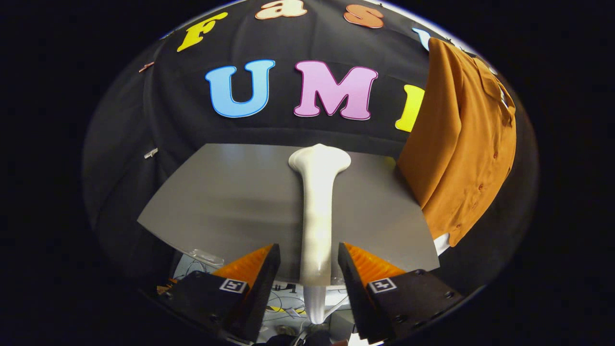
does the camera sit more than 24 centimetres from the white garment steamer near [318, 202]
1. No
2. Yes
1
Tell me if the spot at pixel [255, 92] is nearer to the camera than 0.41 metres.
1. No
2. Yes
1
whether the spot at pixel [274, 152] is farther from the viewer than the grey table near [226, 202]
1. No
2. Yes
2
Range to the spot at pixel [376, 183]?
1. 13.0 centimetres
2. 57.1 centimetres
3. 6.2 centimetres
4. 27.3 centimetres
4
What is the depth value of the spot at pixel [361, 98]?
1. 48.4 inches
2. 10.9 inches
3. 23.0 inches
3
